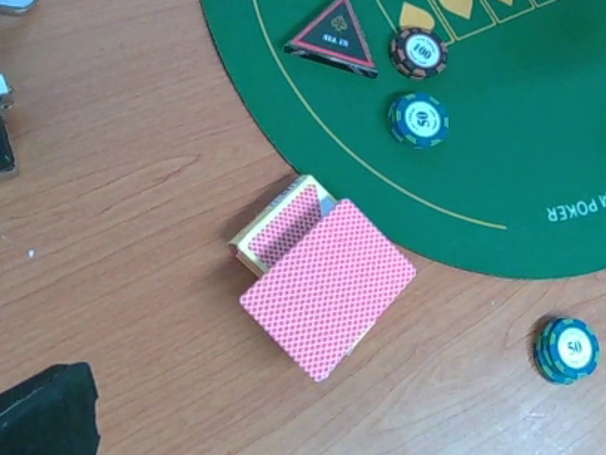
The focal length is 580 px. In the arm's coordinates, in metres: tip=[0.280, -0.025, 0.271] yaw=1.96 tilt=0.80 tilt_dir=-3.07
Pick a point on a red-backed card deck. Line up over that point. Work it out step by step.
Red-backed card deck: pixel (327, 292)
Where the gripper would land: (225, 389)
Gap right in the picture ≈ 0.050 m
Gap up in the picture ≈ 0.054 m
Picture right, in the arm's axes = (cos(yaw), sin(yaw)) = (cos(1.96), sin(1.96)) = (-0.379, 0.925)
Picture up, in the arm's axes = (-sin(yaw), cos(yaw)) = (-0.925, -0.379)
Move = gap right × picture right + gap up × picture up = 0.050 × (-0.379, 0.925) + 0.054 × (-0.925, -0.379) = (-0.069, 0.026) m
Target = tip + move = (0.280, -0.025) + (-0.069, 0.026) = (0.211, 0.001) m
Distance to move = √((-0.069)² + 0.026²) = 0.074 m
Lined up already (within 0.02 m)? 0.074 ≥ 0.02, so no
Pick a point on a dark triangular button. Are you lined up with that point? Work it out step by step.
Dark triangular button: pixel (333, 40)
Where the gripper would land: (225, 389)
Gap right in the picture ≈ 0.056 m
Gap up in the picture ≈ 0.231 m
Picture right, in the arm's axes = (cos(yaw), sin(yaw)) = (cos(1.96), sin(1.96)) = (-0.379, 0.925)
Picture up, in the arm's axes = (-sin(yaw), cos(yaw)) = (-0.925, -0.379)
Move = gap right × picture right + gap up × picture up = 0.056 × (-0.379, 0.925) + 0.231 × (-0.925, -0.379) = (-0.235, -0.036) m
Target = tip + move = (0.280, -0.025) + (-0.235, -0.036) = (0.045, -0.061) m
Distance to move = √((-0.235)² + (-0.036)²) = 0.238 m
Lined up (within 0.02 m)? 0.238 ≥ 0.02, so no
